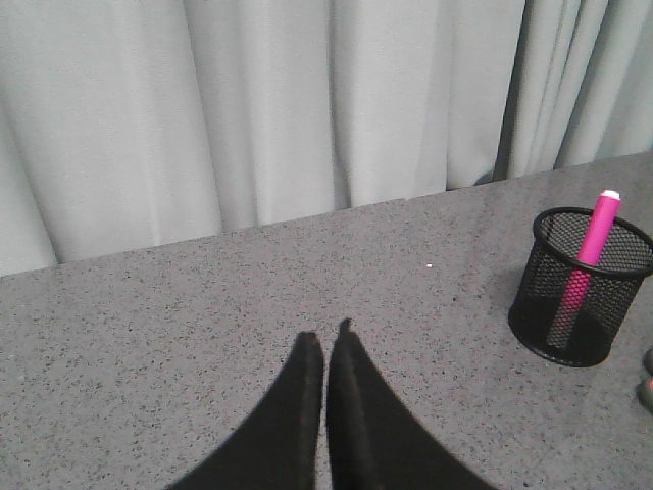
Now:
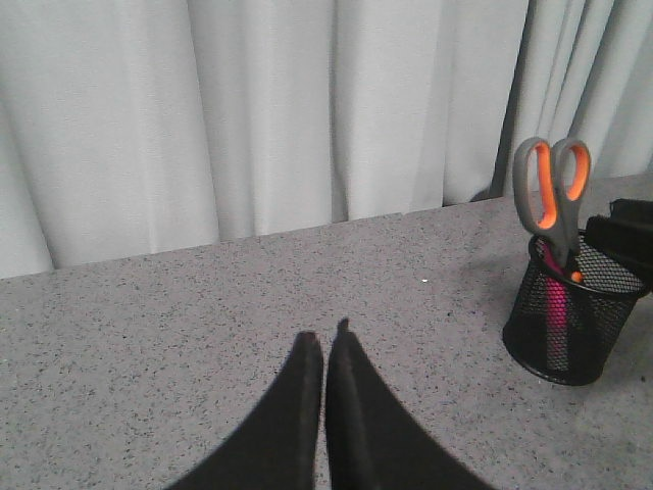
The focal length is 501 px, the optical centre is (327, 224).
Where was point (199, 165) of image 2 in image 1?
[199, 156]
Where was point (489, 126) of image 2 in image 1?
[491, 108]
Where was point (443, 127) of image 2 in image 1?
[444, 110]
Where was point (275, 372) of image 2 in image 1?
[281, 361]
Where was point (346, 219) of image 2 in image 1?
[349, 206]
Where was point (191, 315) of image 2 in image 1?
[196, 307]
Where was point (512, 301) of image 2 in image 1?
[518, 284]
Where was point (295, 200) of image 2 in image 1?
[297, 189]
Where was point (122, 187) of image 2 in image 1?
[123, 180]
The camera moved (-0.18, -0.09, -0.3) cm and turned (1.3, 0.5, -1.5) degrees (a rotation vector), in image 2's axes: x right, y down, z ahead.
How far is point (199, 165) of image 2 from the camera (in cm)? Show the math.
Same point in image 1: (199, 156)
Lens distortion: small
Corrected for the turn = (199, 156) rotated by (-1.3, -0.5, 1.5) degrees = (196, 164)
Parallax in x = 196 - 199 = -3 px, too small to triangulate
Depth ≈ 48.3 cm
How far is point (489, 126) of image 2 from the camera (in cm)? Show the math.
Same point in image 1: (491, 108)
Lens distortion: small
Corrected for the turn = (491, 108) rotated by (-1.3, -0.5, 1.5) degrees = (488, 124)
Parallax in y = 124 - 126 = -2 px, too small to triangulate
Depth ≈ 62.8 cm
